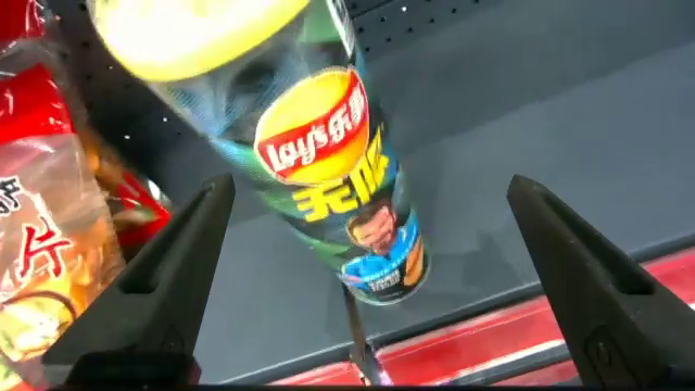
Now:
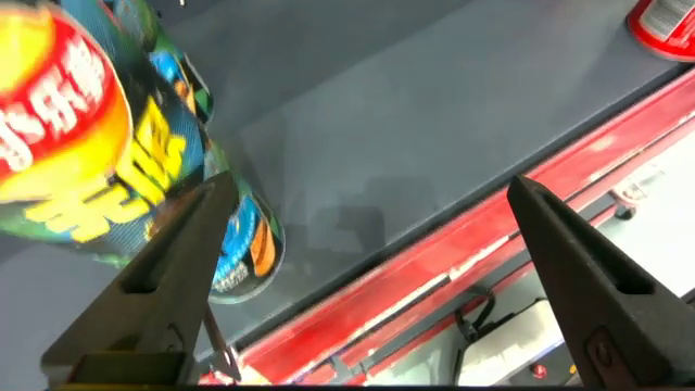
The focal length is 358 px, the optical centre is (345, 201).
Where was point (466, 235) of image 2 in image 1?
hidden
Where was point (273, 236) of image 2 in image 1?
[423, 254]
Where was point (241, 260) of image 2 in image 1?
[398, 266]
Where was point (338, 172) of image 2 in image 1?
[489, 209]
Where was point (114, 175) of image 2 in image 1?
[348, 177]
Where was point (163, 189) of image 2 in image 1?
[370, 193]
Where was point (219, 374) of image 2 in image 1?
[355, 366]
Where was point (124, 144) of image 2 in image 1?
[360, 157]
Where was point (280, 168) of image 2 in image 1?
[434, 198]
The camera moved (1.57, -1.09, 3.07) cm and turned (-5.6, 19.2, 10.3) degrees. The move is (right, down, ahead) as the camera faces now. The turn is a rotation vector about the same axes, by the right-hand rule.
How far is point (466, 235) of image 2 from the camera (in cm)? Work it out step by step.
Match in image 1: hidden, so can't triangulate
Depth ≈ 22.4 cm
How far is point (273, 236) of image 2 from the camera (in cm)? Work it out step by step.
Match in image 1: (423, 254)
Lens distortion: small
With the camera's turn undone = (423, 254) rotated by (5.6, -19.2, -10.3) degrees = (307, 214)
Shift in x = 307 - 273 = 34 px
Pixels from centre = 307 - 345 = -38 px
Depth = (focal length · move right - pixels from centre · move ahead) / shift = (358 · 1.57 - (-38) · 3.07) / 34 = (562.06 - (-116.66)) / 34 = 678.72 / 34 = 20.0 cm
